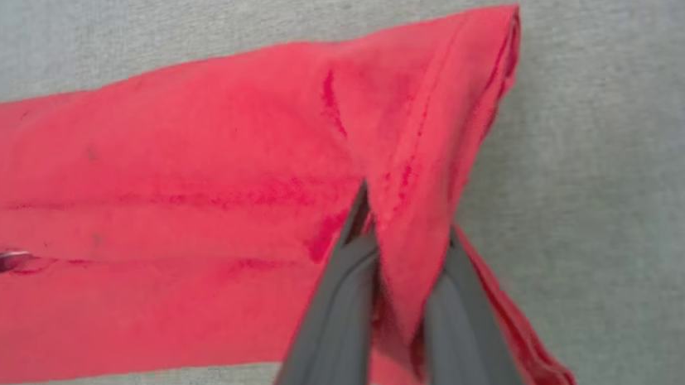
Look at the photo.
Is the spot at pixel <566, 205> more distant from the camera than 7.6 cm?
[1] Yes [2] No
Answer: 1
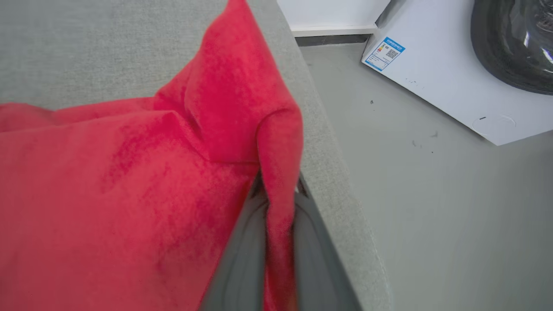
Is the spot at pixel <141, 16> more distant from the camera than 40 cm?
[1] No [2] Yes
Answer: 1
